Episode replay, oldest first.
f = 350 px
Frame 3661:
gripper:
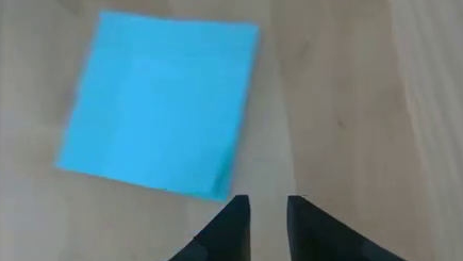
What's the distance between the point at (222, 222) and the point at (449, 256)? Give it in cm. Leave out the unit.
9.1
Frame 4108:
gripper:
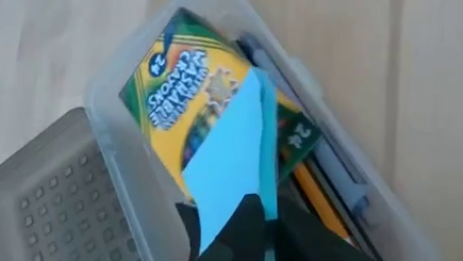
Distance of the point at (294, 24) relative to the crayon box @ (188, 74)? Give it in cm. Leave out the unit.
7.5
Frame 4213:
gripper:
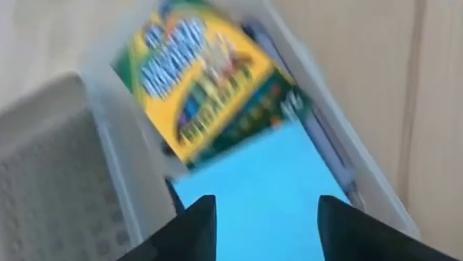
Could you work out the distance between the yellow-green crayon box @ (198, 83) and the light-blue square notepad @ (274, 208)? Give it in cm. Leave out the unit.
7.8
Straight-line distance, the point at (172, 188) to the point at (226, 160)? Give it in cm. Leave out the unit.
3.6
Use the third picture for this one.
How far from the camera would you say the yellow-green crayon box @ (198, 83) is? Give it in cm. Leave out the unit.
19.1
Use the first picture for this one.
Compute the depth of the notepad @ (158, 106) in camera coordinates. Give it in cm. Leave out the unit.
14.7
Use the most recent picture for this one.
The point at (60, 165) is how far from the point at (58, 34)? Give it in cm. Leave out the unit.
13.1
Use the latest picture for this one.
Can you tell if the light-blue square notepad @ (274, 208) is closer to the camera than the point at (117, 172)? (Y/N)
Y.
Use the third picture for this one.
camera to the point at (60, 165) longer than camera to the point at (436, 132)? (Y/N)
Y.
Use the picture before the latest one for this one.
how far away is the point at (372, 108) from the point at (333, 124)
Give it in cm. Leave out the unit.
2.1
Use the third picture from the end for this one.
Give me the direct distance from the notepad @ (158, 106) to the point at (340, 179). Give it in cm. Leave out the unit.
8.0
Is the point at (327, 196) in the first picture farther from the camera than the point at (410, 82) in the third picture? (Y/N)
N.
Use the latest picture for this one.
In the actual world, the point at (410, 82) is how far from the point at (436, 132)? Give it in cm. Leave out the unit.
3.0
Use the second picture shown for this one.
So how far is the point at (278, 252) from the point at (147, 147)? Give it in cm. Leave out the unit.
18.0
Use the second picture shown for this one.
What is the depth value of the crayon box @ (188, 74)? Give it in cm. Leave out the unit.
19.7
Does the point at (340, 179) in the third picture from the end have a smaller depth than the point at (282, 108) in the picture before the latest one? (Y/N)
Y.
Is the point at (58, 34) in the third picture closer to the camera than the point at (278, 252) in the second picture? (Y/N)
N.
